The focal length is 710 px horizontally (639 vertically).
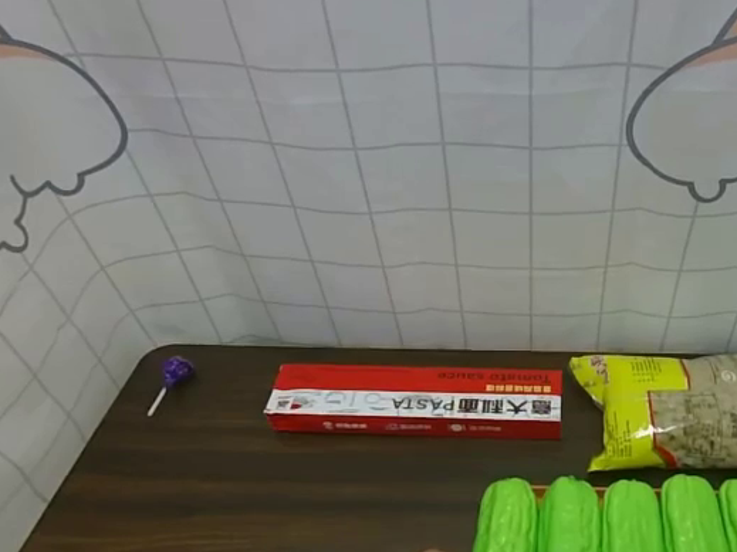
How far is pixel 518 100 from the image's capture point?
1.705ft

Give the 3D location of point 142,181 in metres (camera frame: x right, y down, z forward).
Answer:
(-0.195, -0.093, 0.694)

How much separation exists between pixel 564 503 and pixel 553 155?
12.14 inches

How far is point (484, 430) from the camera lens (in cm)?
65.2

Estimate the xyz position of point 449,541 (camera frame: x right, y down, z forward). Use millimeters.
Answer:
(71, 259, 609)

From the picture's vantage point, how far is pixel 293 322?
0.787 m

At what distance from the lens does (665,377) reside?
604 mm

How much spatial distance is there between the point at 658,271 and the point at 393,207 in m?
0.249

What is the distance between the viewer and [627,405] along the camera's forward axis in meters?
0.594

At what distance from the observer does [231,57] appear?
553 millimetres

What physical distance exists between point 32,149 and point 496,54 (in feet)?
1.252

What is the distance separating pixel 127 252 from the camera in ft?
2.432

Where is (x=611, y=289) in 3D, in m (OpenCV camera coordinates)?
(0.232, 0.013, 0.646)

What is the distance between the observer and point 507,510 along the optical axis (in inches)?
21.13

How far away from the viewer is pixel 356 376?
2.314 feet

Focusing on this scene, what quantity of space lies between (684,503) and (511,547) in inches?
5.57
